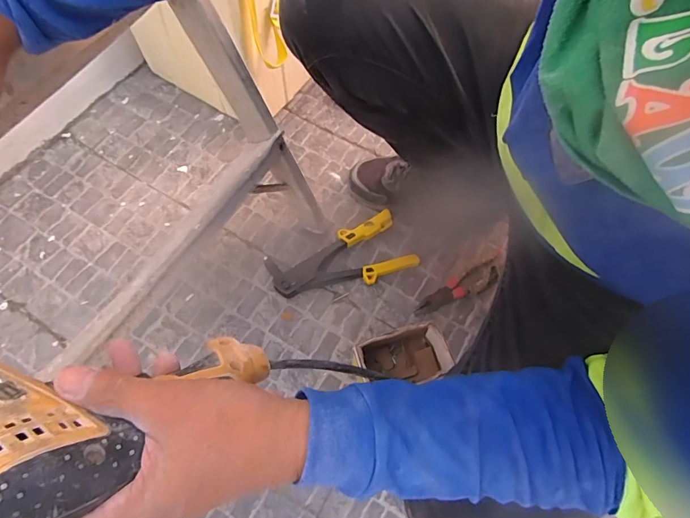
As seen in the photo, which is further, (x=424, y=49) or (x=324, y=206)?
(x=324, y=206)

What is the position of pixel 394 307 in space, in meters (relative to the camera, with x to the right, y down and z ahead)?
(0.085, 0.084, 0.729)

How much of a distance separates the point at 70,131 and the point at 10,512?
2.924ft

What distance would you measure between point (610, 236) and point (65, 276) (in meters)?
0.802

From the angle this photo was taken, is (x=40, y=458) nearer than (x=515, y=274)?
Yes

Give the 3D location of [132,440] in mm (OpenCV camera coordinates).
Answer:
(-102, 87, 201)

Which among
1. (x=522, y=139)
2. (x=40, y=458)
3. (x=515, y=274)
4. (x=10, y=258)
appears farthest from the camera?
(x=10, y=258)

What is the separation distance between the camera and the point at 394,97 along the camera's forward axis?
0.463 metres

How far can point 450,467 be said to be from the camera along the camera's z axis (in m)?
0.229

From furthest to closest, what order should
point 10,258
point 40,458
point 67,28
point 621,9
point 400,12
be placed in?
1. point 10,258
2. point 400,12
3. point 67,28
4. point 40,458
5. point 621,9

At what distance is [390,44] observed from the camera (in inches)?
16.09

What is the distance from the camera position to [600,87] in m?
0.166

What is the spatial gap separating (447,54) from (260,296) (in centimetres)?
48.1

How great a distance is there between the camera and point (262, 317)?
713 mm

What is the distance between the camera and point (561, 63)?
17.6cm

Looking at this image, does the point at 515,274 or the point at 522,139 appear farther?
the point at 515,274

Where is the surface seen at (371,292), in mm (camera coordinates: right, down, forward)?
(48, 59, 743)

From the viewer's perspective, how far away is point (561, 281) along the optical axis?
0.414 metres

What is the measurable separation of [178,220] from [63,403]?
0.627 metres

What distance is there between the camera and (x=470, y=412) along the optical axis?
24.2cm

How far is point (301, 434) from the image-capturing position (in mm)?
208

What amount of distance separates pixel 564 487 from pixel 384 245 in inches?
22.15

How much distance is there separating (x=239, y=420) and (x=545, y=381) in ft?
0.636
